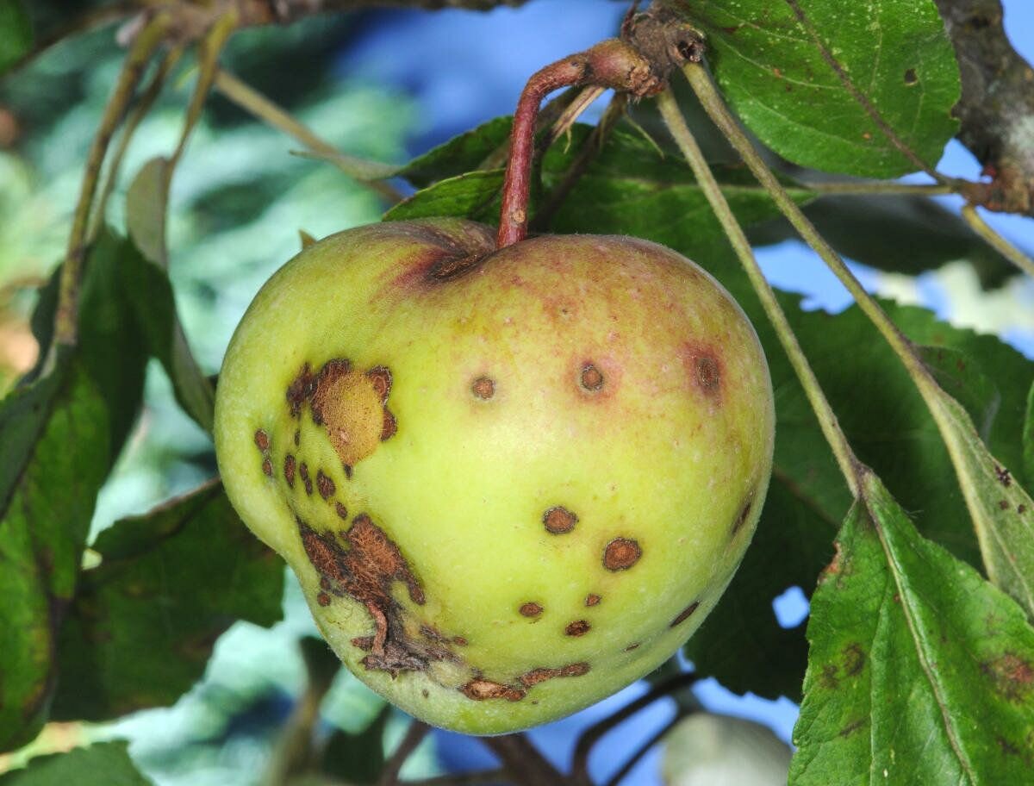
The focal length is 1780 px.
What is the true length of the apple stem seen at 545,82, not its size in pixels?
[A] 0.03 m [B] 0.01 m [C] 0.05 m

A

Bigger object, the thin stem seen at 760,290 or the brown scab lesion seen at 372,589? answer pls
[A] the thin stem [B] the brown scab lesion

A

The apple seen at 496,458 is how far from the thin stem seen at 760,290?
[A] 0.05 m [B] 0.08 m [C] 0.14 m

A

